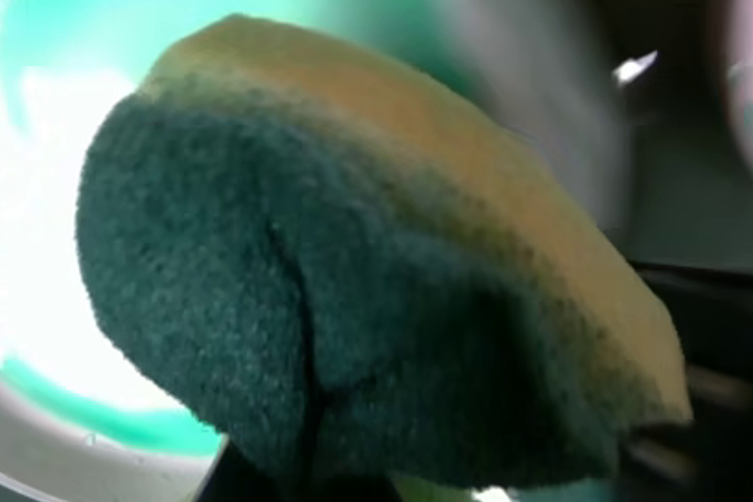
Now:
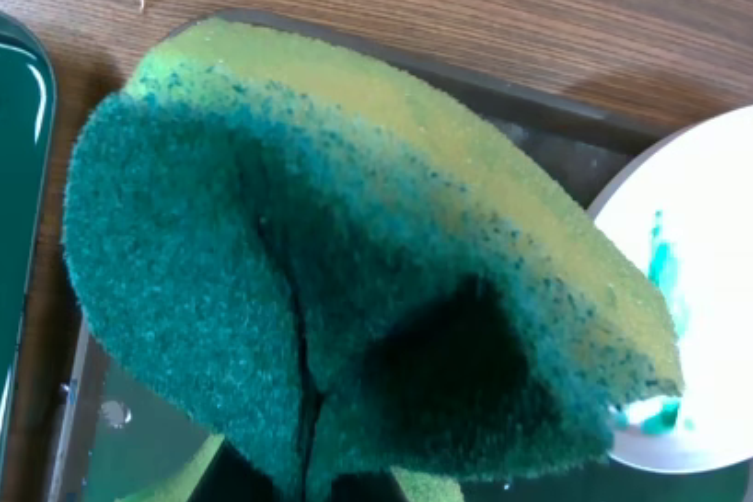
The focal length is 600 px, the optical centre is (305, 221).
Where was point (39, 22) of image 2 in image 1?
out of view
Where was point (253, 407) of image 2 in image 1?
moved
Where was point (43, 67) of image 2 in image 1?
out of view
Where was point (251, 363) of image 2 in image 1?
moved
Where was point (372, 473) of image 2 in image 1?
on the gripper
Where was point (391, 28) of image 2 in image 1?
out of view
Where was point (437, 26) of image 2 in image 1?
out of view
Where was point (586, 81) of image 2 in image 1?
out of view
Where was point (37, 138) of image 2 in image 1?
out of view
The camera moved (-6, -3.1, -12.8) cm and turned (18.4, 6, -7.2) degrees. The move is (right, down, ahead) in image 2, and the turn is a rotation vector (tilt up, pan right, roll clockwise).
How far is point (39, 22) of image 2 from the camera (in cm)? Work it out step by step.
In image 1: out of view, so can't triangulate
Estimated depth ≈ 22.6 cm
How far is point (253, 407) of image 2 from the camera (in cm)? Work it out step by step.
In image 1: it moved, so can't triangulate
Estimated depth ≈ 7.4 cm
